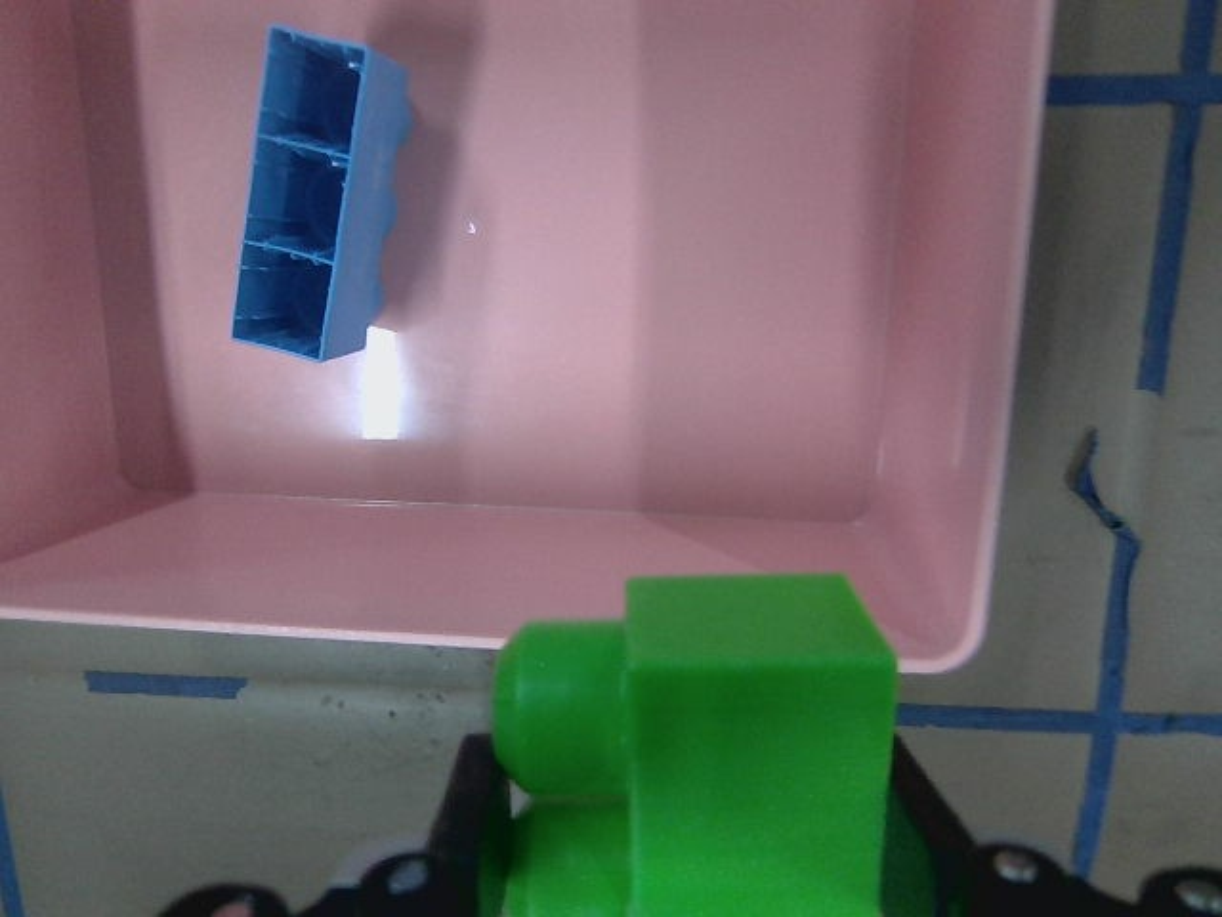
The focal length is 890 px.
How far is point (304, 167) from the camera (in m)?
0.290
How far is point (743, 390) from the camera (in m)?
0.335
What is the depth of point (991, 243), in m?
0.236
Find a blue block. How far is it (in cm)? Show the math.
Location: (333, 109)
Edge pixels: (303, 356), (344, 42)
Size in pixels = √((344 - 303)² + (356 - 42)²) = 317 px
Real size ≈ 9.6 cm
Depth = focal length × real size / size in pixels = 890 × 9.6 / 317 = 27.0 cm
